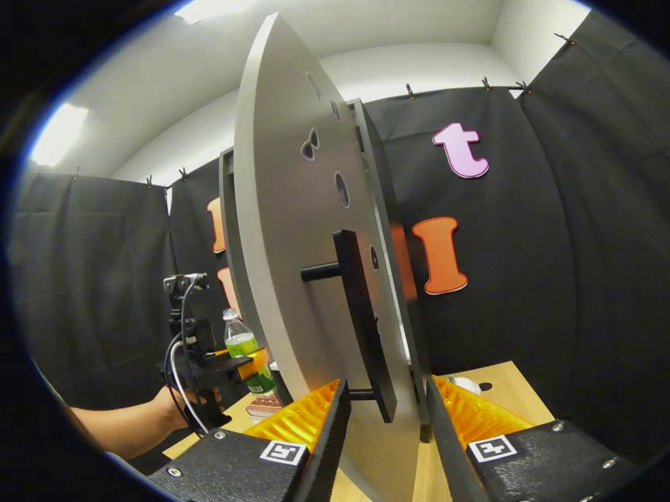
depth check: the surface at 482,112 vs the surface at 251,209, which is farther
The surface at 482,112 is further away.
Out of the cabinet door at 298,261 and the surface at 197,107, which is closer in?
The cabinet door at 298,261 is nearer.
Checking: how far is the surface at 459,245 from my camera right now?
The surface at 459,245 sits about 63.8 centimeters away.
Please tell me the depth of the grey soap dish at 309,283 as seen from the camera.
I can't spot any grey soap dish.
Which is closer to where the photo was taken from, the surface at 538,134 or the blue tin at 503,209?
I can't tell, because I don't see any blue tin.
